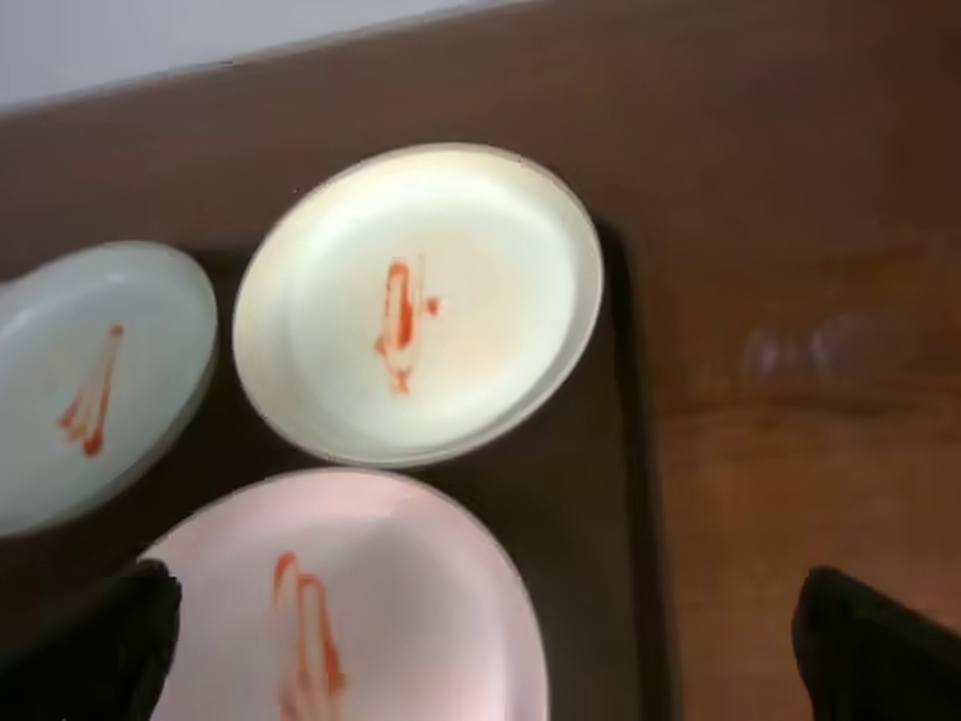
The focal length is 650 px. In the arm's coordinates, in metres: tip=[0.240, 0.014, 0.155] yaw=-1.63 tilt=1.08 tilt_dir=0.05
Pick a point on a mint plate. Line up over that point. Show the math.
Mint plate: pixel (49, 391)
Going straight down, the gripper lands: below the image
Gap right in the image ≈ -0.285 m
Gap up in the image ≈ 0.173 m
Image right, in the arm's axes = (cos(yaw), sin(yaw)) = (cos(-1.63), sin(-1.63)) = (-0.059, -0.998)
Image up, in the arm's axes = (-sin(yaw), cos(yaw)) = (0.998, -0.059)
Move = gap right × image right + gap up × image up = -0.285 × (-0.059, -0.998) + 0.173 × (0.998, -0.059) = (0.189, 0.274) m
New position = tip + move = (0.240, 0.014) + (0.189, 0.274) = (0.429, 0.288) m
Distance to move = √(0.189² + 0.274²) = 0.333 m
Lined up before moving (within 0.02 m)? 0.333 ≥ 0.02, so no
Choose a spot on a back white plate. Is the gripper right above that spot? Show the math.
Back white plate: pixel (419, 301)
Going straight down, the gripper lands: below the image
Gap right in the image ≈ -0.067 m
Gap up in the image ≈ 0.206 m
Image right, in the arm's axes = (cos(yaw), sin(yaw)) = (cos(-1.63), sin(-1.63)) = (-0.059, -0.998)
Image up, in the arm's axes = (-sin(yaw), cos(yaw)) = (0.998, -0.059)
Move = gap right × image right + gap up × image up = -0.067 × (-0.059, -0.998) + 0.206 × (0.998, -0.059) = (0.210, 0.055) m
New position = tip + move = (0.240, 0.014) + (0.210, 0.055) = (0.450, 0.069) m
Distance to move = √(0.210² + 0.055²) = 0.217 m
Lined up (within 0.02 m)? 0.217 ≥ 0.02, so no
